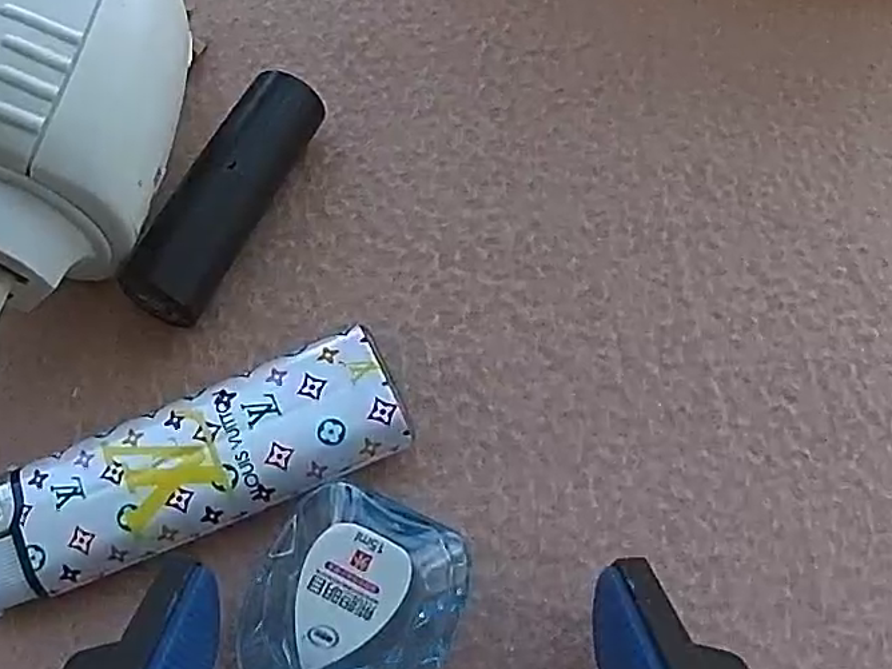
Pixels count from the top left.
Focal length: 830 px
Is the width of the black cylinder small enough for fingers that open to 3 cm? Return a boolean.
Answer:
true
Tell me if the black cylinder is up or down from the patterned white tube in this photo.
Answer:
up
